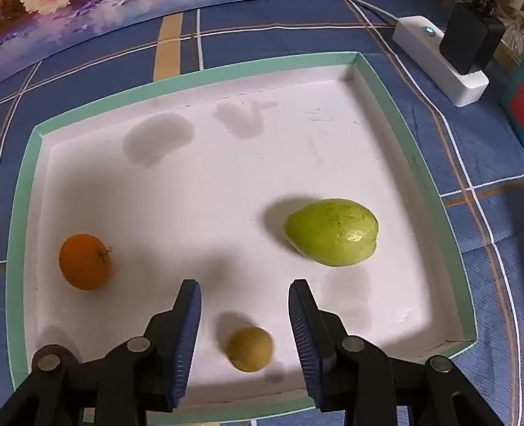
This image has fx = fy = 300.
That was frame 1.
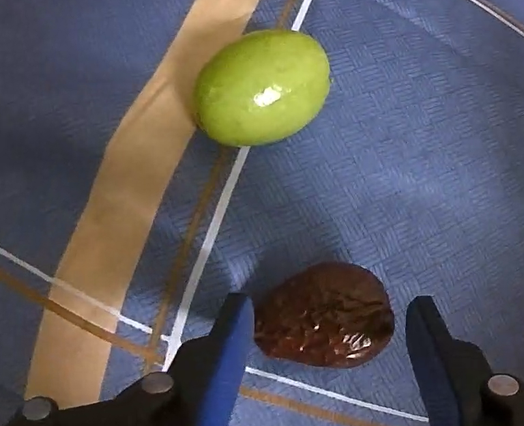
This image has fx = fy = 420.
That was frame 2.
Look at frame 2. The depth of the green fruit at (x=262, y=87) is 12.9 cm.
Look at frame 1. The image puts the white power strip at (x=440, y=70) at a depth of 23.9 cm.
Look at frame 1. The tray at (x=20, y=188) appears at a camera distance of 18.4 cm.
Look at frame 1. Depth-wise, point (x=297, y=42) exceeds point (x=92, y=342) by 10.6 cm.
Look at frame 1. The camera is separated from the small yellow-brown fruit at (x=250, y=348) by 14.5 cm.
